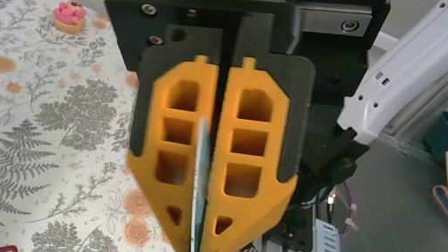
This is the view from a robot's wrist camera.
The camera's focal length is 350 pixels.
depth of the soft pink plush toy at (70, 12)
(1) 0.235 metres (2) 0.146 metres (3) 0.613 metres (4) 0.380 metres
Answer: 3
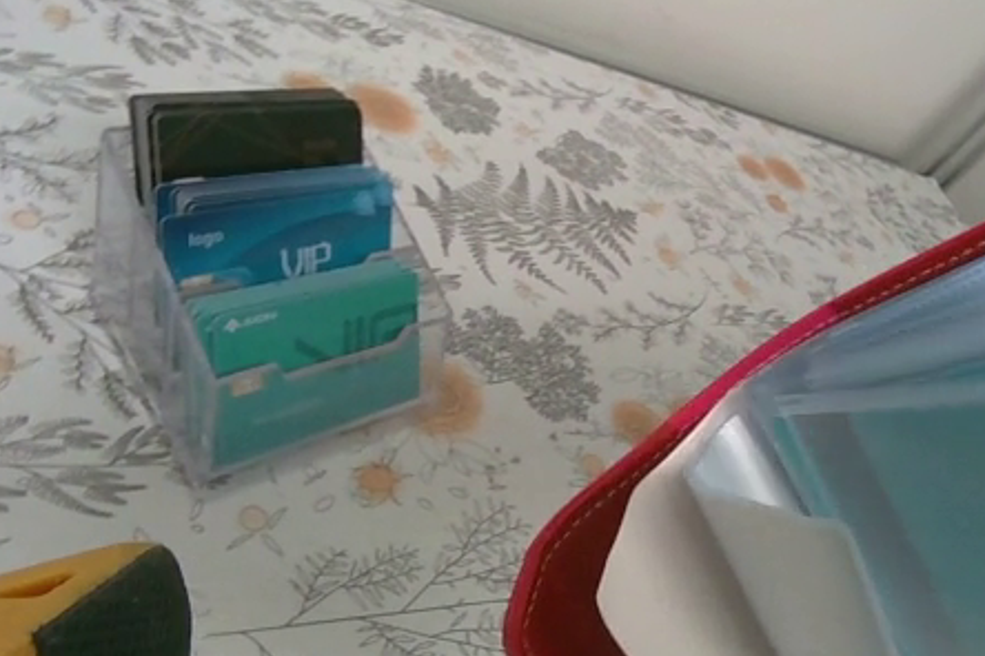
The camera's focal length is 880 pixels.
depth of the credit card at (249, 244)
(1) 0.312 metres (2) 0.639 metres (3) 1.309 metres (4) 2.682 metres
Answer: 1
